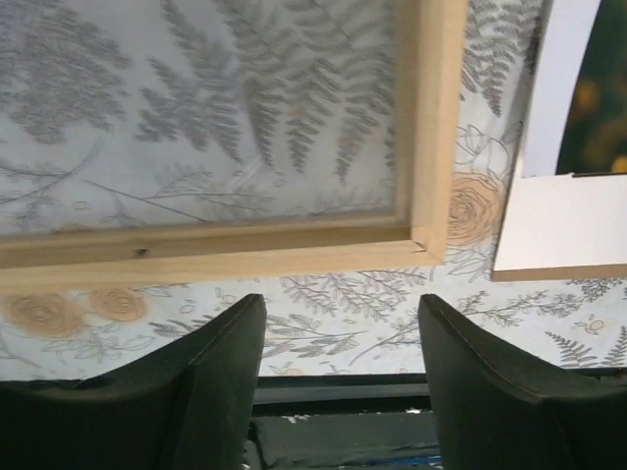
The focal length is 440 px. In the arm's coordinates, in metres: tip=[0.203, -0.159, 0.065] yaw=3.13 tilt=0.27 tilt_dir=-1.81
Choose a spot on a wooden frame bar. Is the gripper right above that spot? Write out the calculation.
Wooden frame bar: pixel (334, 243)
Where the gripper would land: (337, 219)
Error right in the picture: about -0.002 m
Error up in the picture: about -0.006 m
Picture right, in the arm's axes = (cos(yaw), sin(yaw)) = (cos(3.13), sin(3.13)) = (-1.000, 0.012)
Picture up, in the arm's axes = (-sin(yaw), cos(yaw)) = (-0.012, -1.000)
Move = error right * picture right + error up * picture up = -0.002 * (-1.000, 0.012) + (-0.006) * (-0.012, -1.000) = (0.002, 0.006) m
Target = tip + move = (0.203, -0.159) + (0.002, 0.006) = (0.205, -0.153) m
Distance to move = sqrt(0.002^2 + 0.006^2) = 0.006 m
Lined up (within 0.02 m)? 0.006 < 0.02, so yes
